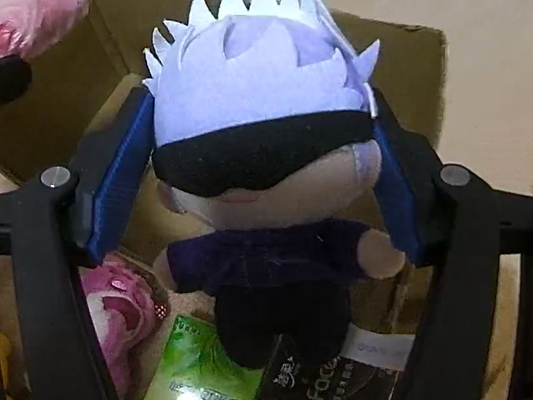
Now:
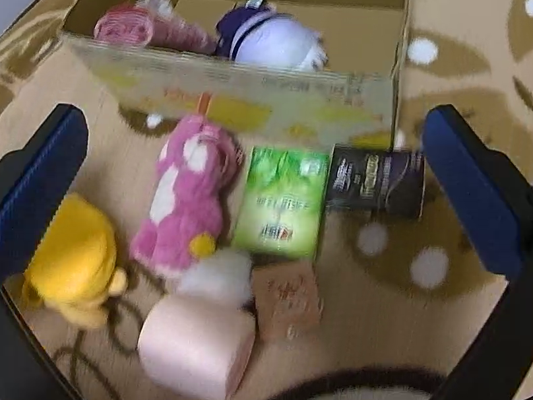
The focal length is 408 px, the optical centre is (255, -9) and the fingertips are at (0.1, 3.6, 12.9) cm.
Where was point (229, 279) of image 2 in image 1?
out of view
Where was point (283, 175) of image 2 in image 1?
[209, 362]
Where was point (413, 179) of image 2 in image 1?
[378, 388]
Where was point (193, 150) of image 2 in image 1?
[96, 311]
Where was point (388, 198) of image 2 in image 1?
out of view
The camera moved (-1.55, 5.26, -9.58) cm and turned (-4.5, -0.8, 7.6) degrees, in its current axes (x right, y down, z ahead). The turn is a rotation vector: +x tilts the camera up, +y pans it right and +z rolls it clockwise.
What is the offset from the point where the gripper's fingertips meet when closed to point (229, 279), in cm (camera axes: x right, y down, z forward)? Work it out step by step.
In image 1: out of view, so can't triangulate
Depth ≈ 19.6 cm
Right of the camera ≈ -1.5 cm
Down from the camera ≈ 16.9 cm
Offset = (right, down, depth) - fingertips = (-1.5, 16.9, 19.6) - (0.1, 3.6, 12.9) = (-1.6, 13.3, 6.7) cm
If I closed now, would that point be between the fingertips? no
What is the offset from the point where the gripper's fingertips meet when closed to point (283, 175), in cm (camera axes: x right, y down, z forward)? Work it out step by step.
In image 1: (209, 362)
Lens distortion: too large to triangulate
Depth ≈ 24.8 cm
Right of the camera ≈ 1.9 cm
Down from the camera ≈ 12.0 cm
Offset = (right, down, depth) - fingertips = (1.9, 12.0, 24.8) - (0.1, 3.6, 12.9) = (1.8, 8.4, 11.9) cm
If I closed now, would that point be between the fingertips? no
